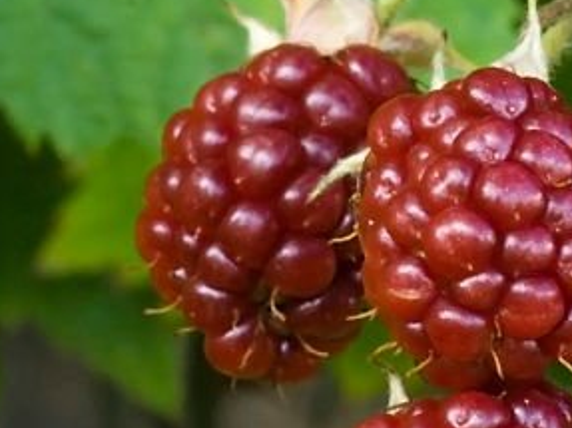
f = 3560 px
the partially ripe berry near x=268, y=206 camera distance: 17.6 centimeters.
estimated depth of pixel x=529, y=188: 16.4 centimeters.
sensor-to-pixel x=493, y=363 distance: 16.7 centimeters.
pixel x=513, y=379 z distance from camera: 16.7 centimeters.
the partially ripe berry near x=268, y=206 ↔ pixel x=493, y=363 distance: 1.6 centimeters.
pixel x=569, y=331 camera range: 16.5 centimeters.
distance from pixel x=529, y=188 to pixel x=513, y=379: 1.0 centimeters.
